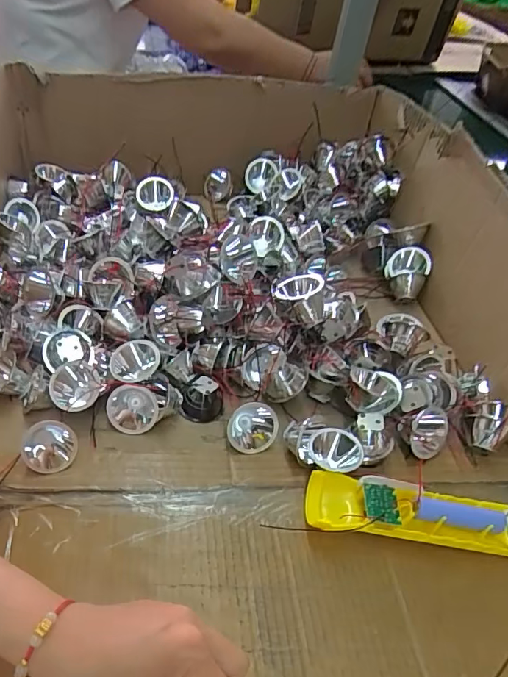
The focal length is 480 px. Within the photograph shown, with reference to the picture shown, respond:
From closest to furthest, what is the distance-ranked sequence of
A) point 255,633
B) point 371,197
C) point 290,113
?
point 255,633 < point 371,197 < point 290,113

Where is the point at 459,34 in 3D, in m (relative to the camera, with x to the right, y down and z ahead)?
(0.395, -0.573, 1.299)

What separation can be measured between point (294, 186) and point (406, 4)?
624 millimetres

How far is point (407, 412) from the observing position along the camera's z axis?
425 millimetres

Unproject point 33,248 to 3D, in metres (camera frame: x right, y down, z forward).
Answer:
(-0.227, -0.080, 0.491)

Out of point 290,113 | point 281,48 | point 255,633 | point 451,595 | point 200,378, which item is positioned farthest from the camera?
point 281,48

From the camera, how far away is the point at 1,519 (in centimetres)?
31.8

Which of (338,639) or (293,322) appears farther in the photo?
(293,322)

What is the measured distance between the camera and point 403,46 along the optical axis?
1164 millimetres

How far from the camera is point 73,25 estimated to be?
33.24 inches

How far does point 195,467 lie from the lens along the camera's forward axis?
37.9 cm

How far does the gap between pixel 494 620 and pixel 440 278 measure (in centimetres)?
35.0

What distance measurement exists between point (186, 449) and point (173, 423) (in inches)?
1.26

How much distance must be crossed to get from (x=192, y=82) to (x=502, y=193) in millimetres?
372

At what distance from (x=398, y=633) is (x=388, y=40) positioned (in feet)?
3.675

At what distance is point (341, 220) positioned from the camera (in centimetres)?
65.1

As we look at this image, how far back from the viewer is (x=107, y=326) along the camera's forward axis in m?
0.415

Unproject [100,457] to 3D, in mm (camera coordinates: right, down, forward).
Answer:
(-127, 102, 364)

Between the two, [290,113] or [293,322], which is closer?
[293,322]

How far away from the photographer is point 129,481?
35.5 cm

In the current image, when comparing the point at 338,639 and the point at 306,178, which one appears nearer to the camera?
the point at 338,639

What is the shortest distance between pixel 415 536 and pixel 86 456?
0.258 meters

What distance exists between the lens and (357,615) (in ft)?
1.007
